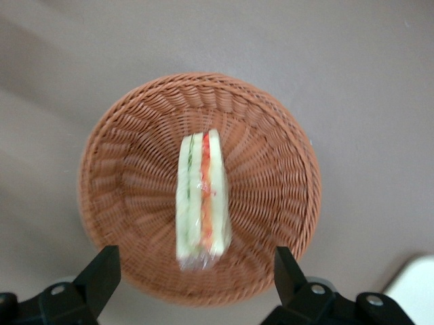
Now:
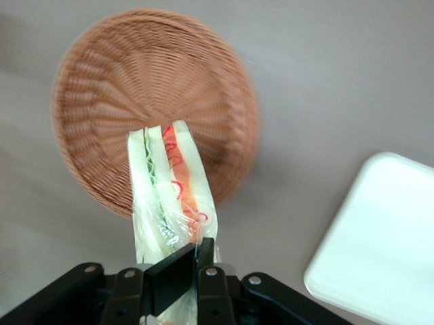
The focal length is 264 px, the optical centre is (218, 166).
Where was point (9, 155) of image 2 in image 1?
[6, 191]
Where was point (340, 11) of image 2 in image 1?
[409, 111]
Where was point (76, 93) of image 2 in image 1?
[112, 143]
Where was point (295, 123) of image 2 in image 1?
[343, 211]
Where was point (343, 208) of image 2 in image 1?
hidden
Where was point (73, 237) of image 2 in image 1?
hidden
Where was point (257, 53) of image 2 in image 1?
[318, 135]
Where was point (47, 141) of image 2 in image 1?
[58, 184]
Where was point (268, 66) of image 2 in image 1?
[327, 150]
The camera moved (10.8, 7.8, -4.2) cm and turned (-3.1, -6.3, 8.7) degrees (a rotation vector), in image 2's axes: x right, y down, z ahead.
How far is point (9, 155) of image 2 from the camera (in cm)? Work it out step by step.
In image 1: (6, 191)
Lens distortion: small
With the camera's turn undone = (6, 191) rotated by (3.1, 6.3, -8.7) degrees = (56, 202)
Parallax in x = 56 − 9 = 47 px
Pixels from centre = 56 − 218 = -162 px
Depth = (focal length × move right − pixels from centre × move ahead) / parallax = (264 × 10.8 − (-162) × (-4.2)) / 47 = (2851.2 − 680.4) / 47 = 2170.8 / 47 = 46.2 cm
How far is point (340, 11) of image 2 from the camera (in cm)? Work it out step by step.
In image 1: (409, 111)
Lens distortion: small
With the camera's turn undone = (409, 111) rotated by (3.1, 6.3, -8.7) degrees = (448, 56)
Parallax in x = 448 − 340 = 108 px
Pixels from centre = 448 − 218 = 230 px
Depth = (focal length × move right − pixels from centre × move ahead) / parallax = (264 × 10.8 − 230 × (-4.2)) / 108 = (2851.2 − (-966)) / 108 = 3817.2 / 108 = 35.3 cm
